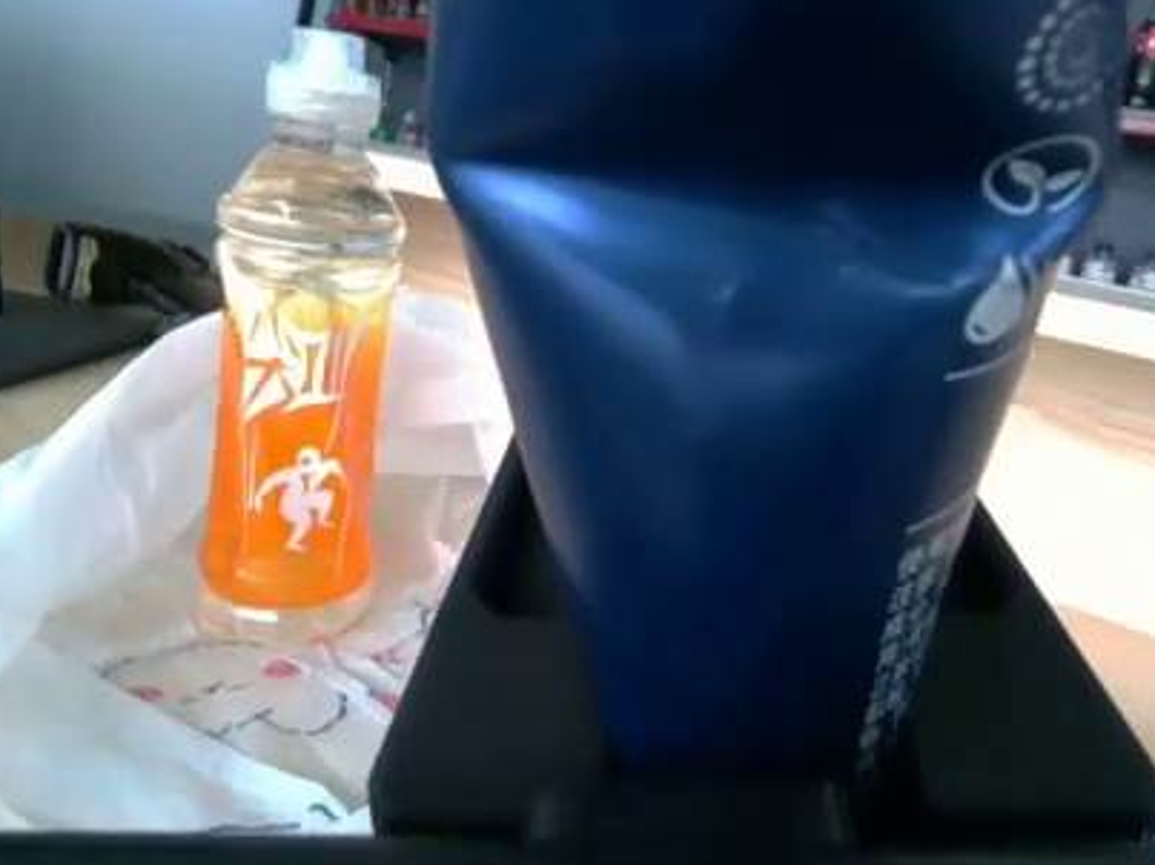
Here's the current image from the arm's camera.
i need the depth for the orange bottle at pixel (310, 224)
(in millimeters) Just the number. 336
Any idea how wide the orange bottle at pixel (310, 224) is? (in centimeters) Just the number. 5.7
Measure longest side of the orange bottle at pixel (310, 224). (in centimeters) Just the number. 23.1
